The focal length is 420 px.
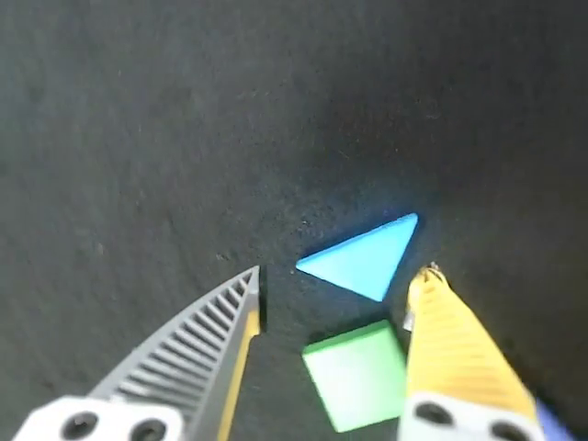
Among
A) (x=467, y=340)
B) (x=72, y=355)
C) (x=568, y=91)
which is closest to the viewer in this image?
(x=467, y=340)

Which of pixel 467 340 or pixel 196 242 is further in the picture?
pixel 196 242

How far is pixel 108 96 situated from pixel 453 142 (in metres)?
0.122

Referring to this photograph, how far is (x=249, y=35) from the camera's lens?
0.140 m

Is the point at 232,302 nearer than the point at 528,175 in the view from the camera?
Yes

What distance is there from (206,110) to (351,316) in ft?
0.299

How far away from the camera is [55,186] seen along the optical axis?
0.544ft

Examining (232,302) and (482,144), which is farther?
(482,144)

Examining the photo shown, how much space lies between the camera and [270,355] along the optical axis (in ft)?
0.533

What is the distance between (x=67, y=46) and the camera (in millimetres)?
152

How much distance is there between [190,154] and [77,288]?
3.01 inches

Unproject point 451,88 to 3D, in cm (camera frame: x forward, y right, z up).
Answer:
(13.3, 5.3, 4.0)

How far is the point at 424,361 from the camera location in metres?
0.089

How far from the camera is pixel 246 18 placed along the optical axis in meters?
0.139

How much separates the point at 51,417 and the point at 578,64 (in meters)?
0.159

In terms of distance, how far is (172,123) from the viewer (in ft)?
0.498

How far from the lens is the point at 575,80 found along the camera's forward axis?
126 mm

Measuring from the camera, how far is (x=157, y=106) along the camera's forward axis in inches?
5.96

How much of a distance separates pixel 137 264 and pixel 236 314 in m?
0.079

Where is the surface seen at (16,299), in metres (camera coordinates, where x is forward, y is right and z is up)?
(0.181, -0.116, -0.037)

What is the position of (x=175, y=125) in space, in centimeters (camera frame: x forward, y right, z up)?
(15.2, -4.0, 3.3)

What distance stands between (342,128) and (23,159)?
12.5 cm

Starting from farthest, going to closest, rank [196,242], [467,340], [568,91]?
[196,242] → [568,91] → [467,340]
